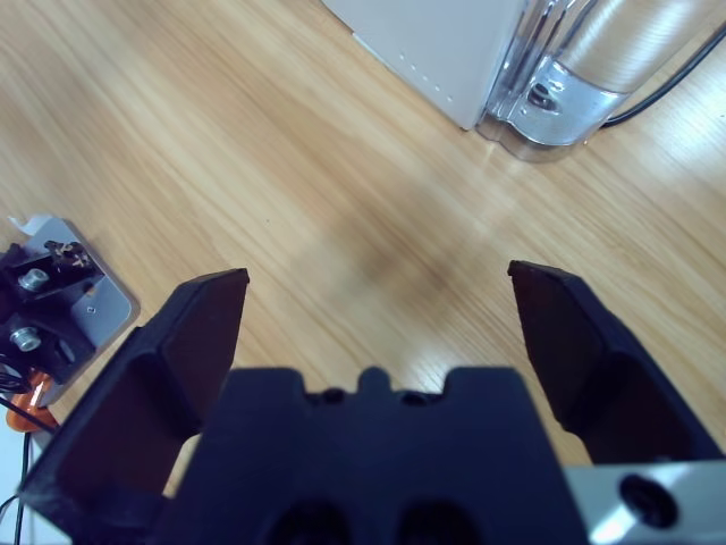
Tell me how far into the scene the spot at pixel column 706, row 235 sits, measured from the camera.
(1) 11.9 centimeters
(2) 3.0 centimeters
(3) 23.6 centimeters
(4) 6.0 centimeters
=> (3)
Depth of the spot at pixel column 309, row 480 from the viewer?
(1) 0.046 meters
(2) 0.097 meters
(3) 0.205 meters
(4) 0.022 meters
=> (1)
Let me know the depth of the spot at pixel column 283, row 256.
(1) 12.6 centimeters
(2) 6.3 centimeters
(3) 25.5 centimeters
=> (3)
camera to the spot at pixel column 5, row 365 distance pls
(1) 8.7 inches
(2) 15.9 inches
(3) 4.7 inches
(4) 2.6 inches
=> (1)
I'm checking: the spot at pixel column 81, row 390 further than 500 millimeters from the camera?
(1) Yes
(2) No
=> (2)
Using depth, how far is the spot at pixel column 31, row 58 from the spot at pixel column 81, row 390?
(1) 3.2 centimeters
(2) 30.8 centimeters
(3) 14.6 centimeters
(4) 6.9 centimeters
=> (2)
